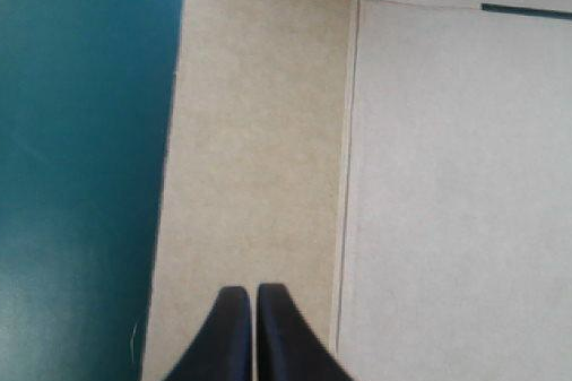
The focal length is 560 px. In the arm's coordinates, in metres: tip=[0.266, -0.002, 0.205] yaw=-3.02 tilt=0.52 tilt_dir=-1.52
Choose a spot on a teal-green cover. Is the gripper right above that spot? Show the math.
Teal-green cover: pixel (35, 44)
Going straight down, the gripper lands at: (241, 296)
Error right in the image ≈ -0.095 m
Error up in the image ≈ 0.119 m
Image right, in the arm's axes = (cos(yaw), sin(yaw)) = (cos(-3.02), sin(-3.02)) = (-0.993, -0.121)
Image up, in the arm's axes = (-sin(yaw), cos(yaw)) = (0.121, -0.993)
Move = error right · image right + error up · image up = -0.095 · (-0.993, -0.121) + 0.119 · (0.121, -0.993) = (0.109, -0.107) m
Target = tip + move = (0.266, -0.002) + (0.109, -0.107) = (0.375, -0.109) m
Length of the move = √(0.109² + (-0.107)²) = 0.153 m
Lined up (within 0.02 m)? 0.153 ≥ 0.02, so no
